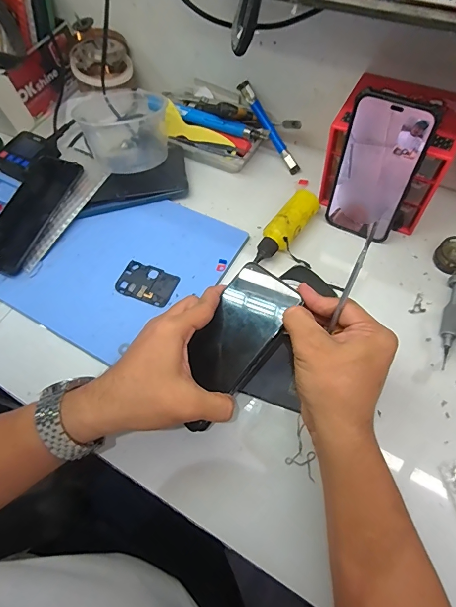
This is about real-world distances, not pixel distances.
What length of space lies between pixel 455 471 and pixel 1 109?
724 mm

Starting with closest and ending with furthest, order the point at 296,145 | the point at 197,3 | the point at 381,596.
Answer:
the point at 381,596 < the point at 197,3 < the point at 296,145

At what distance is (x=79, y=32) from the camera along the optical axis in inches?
19.91

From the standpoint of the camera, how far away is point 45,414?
30.0 centimetres

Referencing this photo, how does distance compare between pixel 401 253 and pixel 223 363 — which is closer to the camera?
pixel 223 363

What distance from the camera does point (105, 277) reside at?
1.467 ft

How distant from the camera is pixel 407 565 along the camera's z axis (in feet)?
0.796

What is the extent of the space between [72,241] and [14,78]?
27.8 centimetres

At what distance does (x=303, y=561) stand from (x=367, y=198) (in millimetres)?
357

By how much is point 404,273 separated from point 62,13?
635mm

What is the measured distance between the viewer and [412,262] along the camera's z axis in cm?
43.3

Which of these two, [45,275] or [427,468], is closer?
[427,468]

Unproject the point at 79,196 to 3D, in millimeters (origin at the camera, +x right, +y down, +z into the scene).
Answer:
(-191, -138, 480)

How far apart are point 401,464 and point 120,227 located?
40.9 centimetres

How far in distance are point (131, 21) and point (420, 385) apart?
1.998ft

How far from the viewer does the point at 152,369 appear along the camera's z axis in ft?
0.969

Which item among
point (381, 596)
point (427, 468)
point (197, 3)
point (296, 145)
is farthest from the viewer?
point (296, 145)

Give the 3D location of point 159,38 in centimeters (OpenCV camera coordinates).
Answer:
(-10.0, -38.3, 53.1)

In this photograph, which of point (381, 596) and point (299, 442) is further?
point (299, 442)

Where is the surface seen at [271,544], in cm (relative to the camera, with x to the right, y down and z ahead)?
(3.7, 20.3, 31.8)

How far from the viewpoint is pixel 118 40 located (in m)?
0.533

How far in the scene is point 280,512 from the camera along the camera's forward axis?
0.327 metres

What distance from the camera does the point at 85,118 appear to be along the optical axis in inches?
21.97
